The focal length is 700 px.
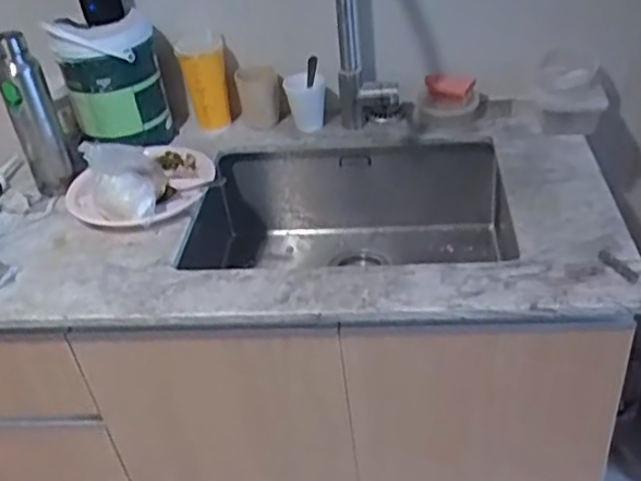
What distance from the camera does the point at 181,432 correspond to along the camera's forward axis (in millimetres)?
1149

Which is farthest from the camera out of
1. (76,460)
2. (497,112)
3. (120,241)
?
(497,112)

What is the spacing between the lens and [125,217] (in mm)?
1075

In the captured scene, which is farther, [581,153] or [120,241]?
[581,153]

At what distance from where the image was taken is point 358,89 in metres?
1.245

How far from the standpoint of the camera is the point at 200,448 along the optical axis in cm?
117.8

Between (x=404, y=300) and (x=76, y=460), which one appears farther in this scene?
(x=76, y=460)

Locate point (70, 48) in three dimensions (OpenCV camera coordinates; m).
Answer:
(-0.407, -0.313, 1.146)

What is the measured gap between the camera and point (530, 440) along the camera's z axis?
125.6cm

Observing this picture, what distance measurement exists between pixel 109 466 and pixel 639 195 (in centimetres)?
118.6

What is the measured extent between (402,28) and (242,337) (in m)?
0.664

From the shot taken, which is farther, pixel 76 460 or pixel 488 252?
pixel 488 252

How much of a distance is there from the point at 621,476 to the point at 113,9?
4.949 ft

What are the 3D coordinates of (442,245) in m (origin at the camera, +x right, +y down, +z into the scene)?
(0.249, 0.011, 1.426)

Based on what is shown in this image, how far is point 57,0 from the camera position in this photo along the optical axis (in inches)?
48.09

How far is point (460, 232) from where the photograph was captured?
54.98 inches

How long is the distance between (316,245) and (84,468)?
0.581 metres

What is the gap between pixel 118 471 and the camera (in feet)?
3.899

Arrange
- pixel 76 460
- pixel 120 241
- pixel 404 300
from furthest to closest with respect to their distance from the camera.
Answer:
pixel 76 460 > pixel 120 241 > pixel 404 300

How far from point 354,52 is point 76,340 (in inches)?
24.38

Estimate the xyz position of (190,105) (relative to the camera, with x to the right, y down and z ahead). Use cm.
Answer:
(-24.6, -25.5, 132.2)

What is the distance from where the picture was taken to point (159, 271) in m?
0.993

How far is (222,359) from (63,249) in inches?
11.59
